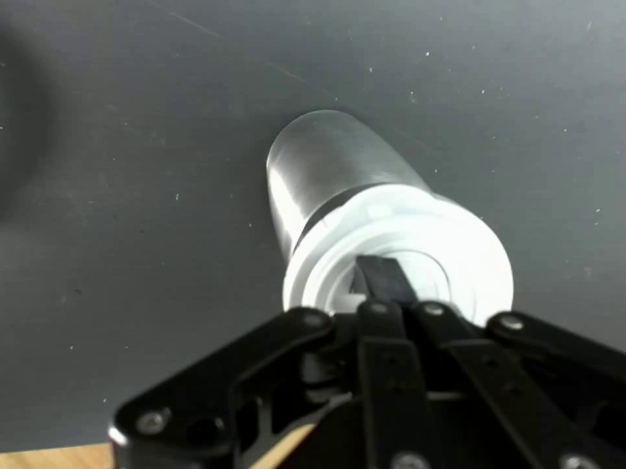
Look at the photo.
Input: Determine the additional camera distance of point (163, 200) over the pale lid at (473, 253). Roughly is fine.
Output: Approx. 22 centimeters
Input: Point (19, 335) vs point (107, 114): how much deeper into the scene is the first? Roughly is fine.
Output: Approx. 6 centimeters
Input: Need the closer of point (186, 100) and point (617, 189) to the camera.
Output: Point (186, 100)
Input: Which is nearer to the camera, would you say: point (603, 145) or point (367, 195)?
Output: Point (367, 195)
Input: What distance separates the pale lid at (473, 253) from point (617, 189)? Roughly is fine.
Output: Approx. 34 centimeters
